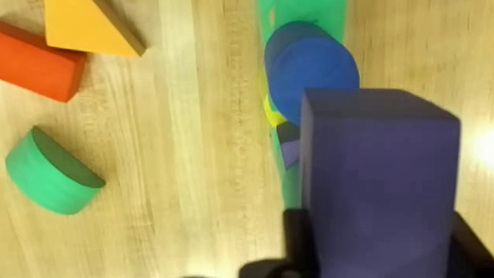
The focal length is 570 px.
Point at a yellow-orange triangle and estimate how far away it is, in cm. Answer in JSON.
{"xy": [85, 28], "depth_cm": 44.3}
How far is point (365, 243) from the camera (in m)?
0.157
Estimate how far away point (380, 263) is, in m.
0.158
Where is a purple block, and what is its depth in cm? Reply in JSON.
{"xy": [377, 136], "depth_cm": 15.2}
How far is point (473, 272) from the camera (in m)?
0.143
